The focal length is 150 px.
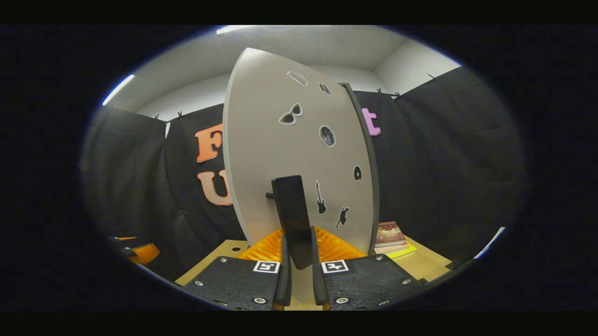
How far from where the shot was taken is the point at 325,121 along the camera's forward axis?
203 millimetres

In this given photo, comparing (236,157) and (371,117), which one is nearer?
(236,157)

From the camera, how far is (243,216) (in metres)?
0.101

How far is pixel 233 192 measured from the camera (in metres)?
0.101

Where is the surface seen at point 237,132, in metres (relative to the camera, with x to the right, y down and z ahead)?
(-0.051, -0.037, 0.110)

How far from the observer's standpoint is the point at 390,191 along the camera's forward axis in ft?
2.831

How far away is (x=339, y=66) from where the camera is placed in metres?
1.583

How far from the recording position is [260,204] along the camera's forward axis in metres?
0.114

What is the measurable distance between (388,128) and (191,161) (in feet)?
4.861

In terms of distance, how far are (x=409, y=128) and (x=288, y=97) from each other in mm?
1171

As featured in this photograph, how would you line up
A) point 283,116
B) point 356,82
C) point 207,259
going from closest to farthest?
point 283,116 < point 207,259 < point 356,82

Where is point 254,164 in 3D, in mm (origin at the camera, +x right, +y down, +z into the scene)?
(-37, -6, 117)

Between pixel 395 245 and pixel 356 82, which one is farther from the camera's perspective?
pixel 356 82

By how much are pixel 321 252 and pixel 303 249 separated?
0.033 meters

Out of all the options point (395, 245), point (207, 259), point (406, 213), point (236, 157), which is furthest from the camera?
point (406, 213)

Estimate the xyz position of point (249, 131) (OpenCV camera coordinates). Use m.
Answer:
(-0.043, -0.039, 0.117)

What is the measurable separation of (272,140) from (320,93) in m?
0.152

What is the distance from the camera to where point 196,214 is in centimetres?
87.5

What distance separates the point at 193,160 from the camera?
0.888 metres

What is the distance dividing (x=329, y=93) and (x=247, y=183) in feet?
0.771

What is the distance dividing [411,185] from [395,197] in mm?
175

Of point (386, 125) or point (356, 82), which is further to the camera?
point (356, 82)

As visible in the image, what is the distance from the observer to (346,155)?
0.226m
